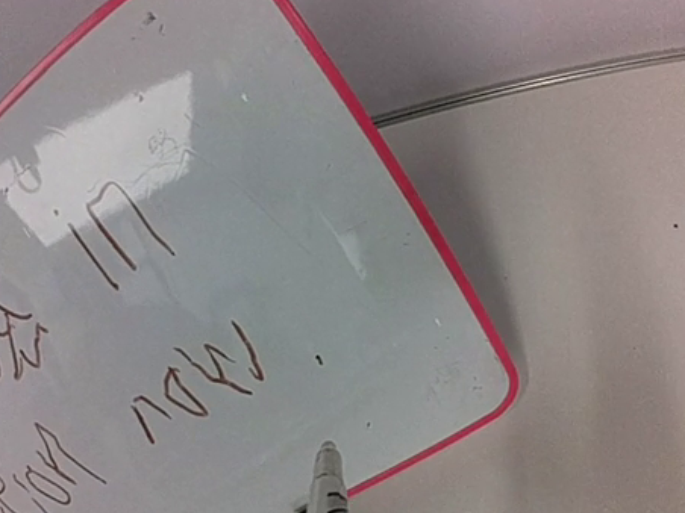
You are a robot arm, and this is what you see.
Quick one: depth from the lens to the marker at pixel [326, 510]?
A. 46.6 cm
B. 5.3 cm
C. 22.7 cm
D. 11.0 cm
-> D
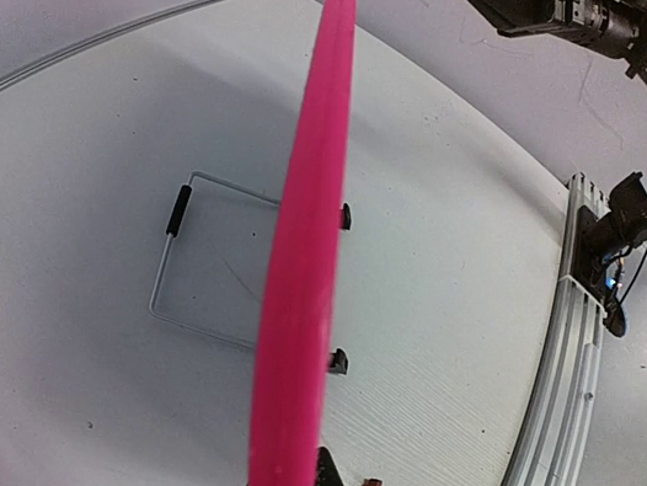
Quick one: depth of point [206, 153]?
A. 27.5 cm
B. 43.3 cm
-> B
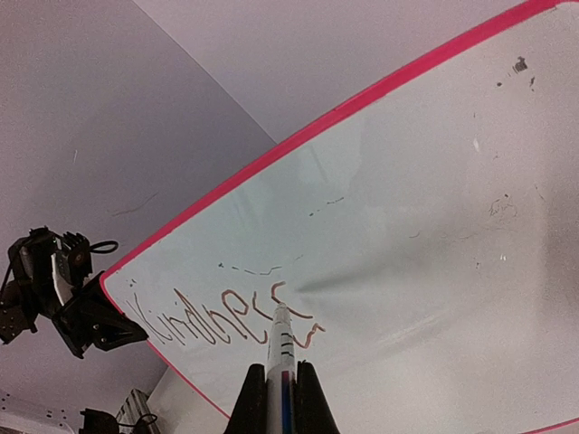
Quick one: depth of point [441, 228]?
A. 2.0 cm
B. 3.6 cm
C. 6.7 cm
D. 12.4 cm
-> D
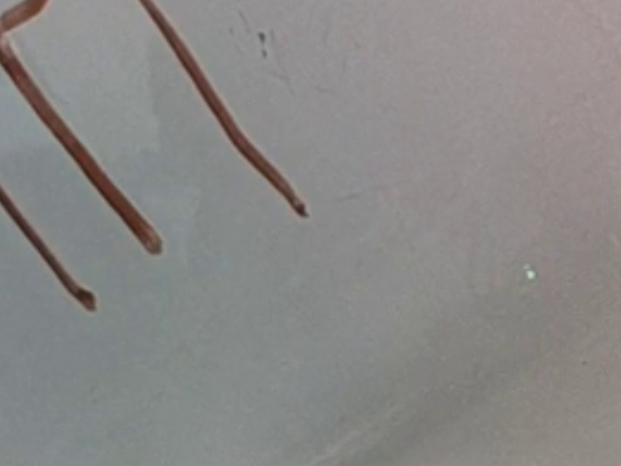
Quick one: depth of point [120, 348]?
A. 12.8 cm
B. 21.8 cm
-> A
